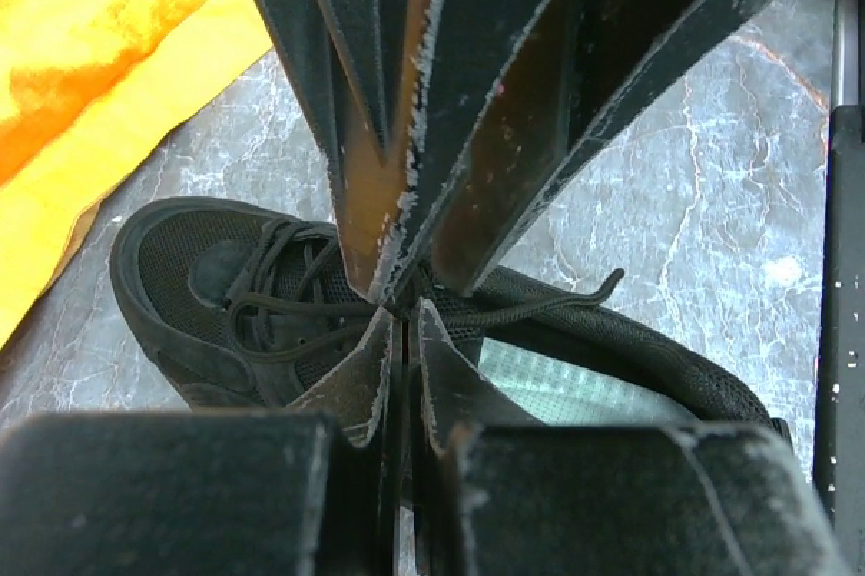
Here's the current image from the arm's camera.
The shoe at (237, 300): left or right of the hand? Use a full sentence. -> Compared with the jaws, the shoe at (237, 300) is off to the left.
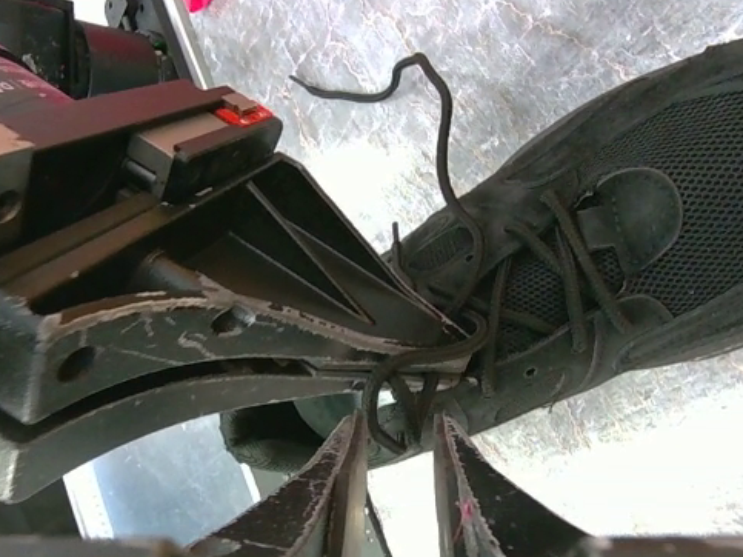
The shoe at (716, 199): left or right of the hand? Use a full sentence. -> Compared with the jaws, the shoe at (716, 199) is off to the right.
